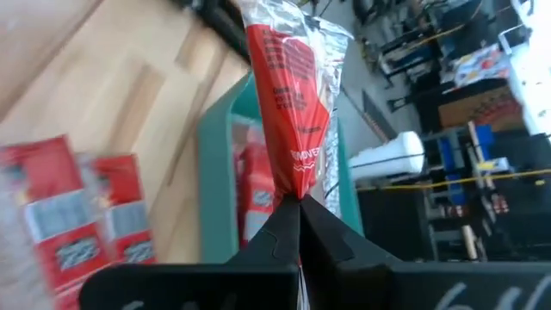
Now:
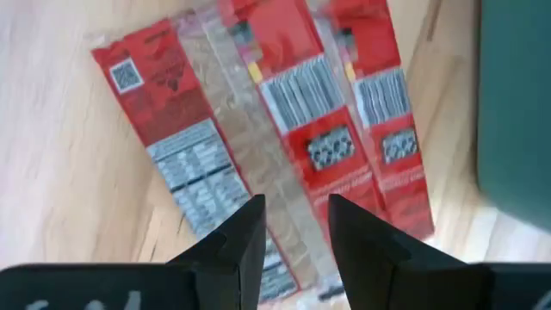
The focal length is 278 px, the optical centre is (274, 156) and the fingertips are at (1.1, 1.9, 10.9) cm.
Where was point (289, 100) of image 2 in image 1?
[47, 218]
